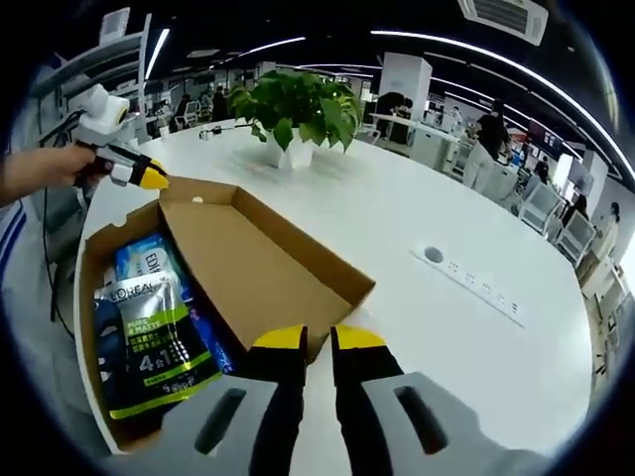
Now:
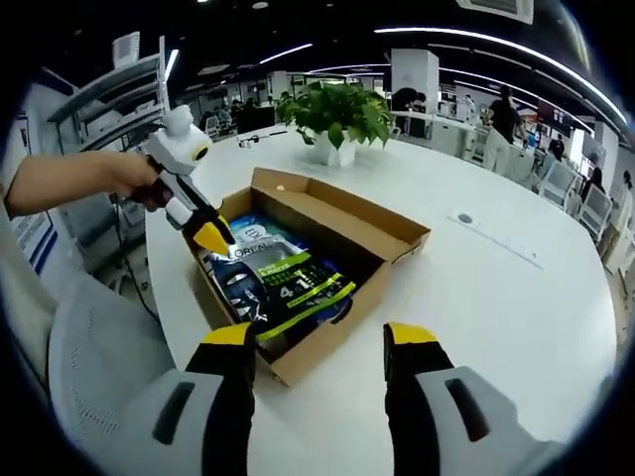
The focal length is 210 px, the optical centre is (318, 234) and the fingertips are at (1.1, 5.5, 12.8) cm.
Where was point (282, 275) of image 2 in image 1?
[150, 337]
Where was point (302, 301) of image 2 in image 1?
[159, 382]
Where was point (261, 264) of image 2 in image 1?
[134, 316]
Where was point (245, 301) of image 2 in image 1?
[108, 365]
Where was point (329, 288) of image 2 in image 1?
[193, 371]
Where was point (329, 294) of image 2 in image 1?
[191, 380]
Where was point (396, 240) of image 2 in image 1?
[330, 293]
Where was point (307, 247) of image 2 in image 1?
[191, 296]
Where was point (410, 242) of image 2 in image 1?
[348, 299]
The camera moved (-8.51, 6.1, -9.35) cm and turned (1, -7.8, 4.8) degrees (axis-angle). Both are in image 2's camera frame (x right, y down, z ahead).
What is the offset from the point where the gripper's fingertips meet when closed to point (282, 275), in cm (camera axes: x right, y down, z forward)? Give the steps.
In image 1: (150, 337)
Lens distortion: too large to triangulate
Depth ≈ 23.6 cm
Right of the camera = (x - centre x) × depth / focal length = (282 - 318) × 23.6 / 210 = -4.0 cm
Down from the camera = (y - centre y) × depth / focal length = (275 - 234) × 23.6 / 210 = 4.6 cm
From the fingertips = (right, down, depth) - fingertips = (-4.0, 4.6, 23.6) - (1.1, 5.5, 12.8) = (-5.1, -0.9, 10.8) cm
Between the fingers? no
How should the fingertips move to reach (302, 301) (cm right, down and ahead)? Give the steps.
In image 1: (159, 382)
Lens distortion: too large to triangulate
Depth ≈ 20.1 cm
Right of the camera ≈ -1.6 cm
Down from the camera ≈ 6.8 cm
From the fingertips = (right, down, depth) - fingertips = (-1.6, 6.8, 20.1) - (1.1, 5.5, 12.8) = (-2.7, 1.3, 7.3) cm
Between the fingers? no
